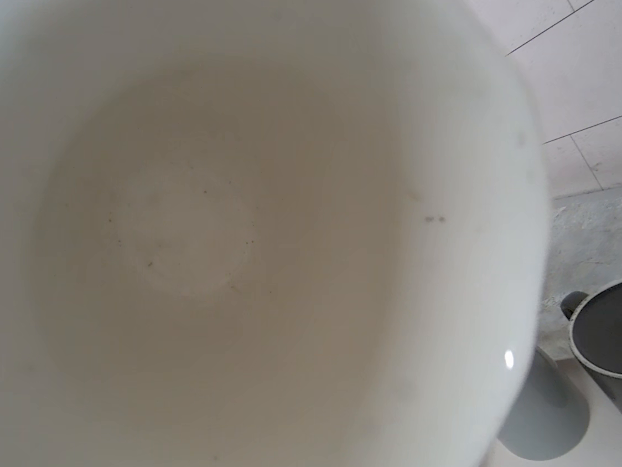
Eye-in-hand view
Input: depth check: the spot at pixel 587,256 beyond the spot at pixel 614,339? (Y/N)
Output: Y
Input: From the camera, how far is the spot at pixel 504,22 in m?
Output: 0.461 m
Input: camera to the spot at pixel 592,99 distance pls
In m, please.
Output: 0.455 m
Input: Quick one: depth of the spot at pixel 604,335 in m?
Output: 0.247 m
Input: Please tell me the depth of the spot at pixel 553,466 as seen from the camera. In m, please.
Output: 0.294 m
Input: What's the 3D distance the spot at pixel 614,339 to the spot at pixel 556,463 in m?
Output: 0.126 m
